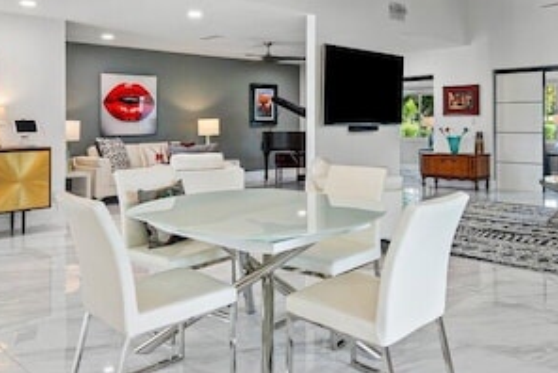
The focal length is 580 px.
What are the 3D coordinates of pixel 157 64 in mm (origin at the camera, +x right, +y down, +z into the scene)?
(-2059, -2101, 9902)

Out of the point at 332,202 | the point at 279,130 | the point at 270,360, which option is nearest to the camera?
the point at 270,360

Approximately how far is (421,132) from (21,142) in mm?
9109

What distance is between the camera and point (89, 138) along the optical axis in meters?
9.24

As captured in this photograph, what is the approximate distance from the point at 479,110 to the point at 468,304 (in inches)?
251

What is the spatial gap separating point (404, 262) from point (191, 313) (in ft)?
2.95

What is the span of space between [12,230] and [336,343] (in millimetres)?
4559

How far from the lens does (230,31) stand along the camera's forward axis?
736cm

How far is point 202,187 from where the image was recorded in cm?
387

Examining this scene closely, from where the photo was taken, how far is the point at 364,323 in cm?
214

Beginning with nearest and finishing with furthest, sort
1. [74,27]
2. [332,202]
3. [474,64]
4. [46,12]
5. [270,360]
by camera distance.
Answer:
[270,360] < [332,202] < [46,12] < [74,27] < [474,64]

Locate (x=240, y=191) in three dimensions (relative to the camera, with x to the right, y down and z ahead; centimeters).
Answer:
(-22, 2, 350)

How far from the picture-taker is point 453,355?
9.49 feet

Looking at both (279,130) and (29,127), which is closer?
(29,127)

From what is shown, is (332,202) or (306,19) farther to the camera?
(306,19)

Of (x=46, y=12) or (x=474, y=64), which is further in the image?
(x=474, y=64)

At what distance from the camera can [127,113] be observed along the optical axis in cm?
955

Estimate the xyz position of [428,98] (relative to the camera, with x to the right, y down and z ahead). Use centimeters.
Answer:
(350, -205, 1310)

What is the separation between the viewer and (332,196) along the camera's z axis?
3380 mm

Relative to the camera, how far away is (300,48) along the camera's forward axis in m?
9.30

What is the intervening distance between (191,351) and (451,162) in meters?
6.94

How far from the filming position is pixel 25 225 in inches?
260

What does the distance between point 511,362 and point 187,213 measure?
5.58 ft
